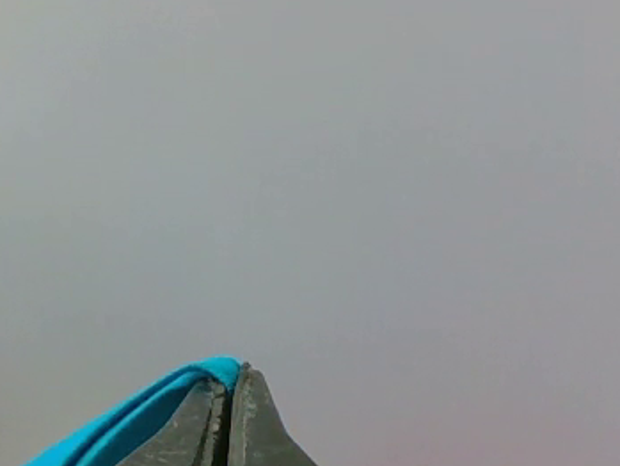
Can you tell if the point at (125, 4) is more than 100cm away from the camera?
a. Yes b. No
b
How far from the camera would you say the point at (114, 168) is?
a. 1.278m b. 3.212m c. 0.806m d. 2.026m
c
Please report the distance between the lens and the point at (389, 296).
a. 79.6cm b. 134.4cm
a
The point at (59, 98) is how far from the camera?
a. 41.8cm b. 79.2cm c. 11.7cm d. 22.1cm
b
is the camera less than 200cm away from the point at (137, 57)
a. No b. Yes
b
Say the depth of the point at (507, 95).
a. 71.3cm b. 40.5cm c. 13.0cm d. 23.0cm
a
